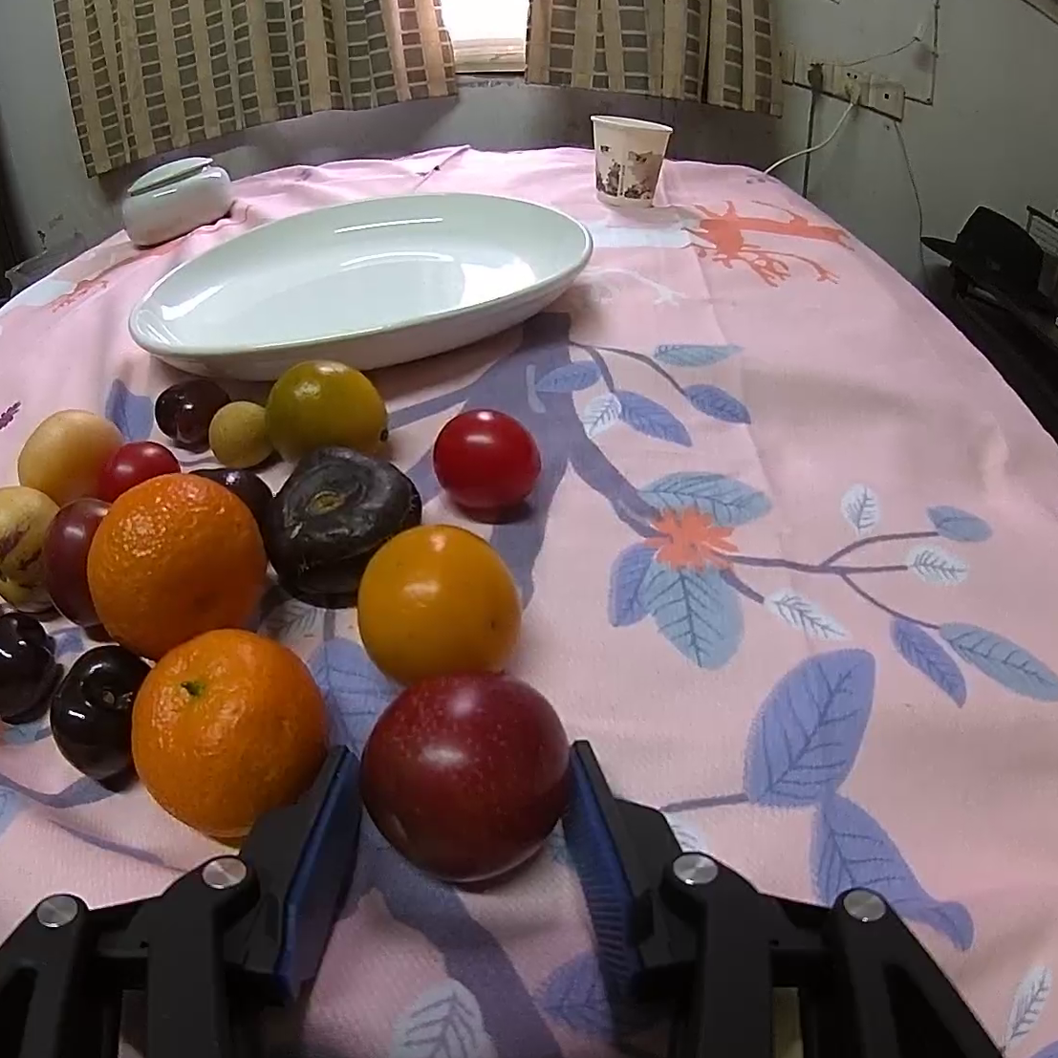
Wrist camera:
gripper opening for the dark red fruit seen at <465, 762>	0.037 m
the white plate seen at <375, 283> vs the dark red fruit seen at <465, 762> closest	The dark red fruit
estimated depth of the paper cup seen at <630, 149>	0.367 m
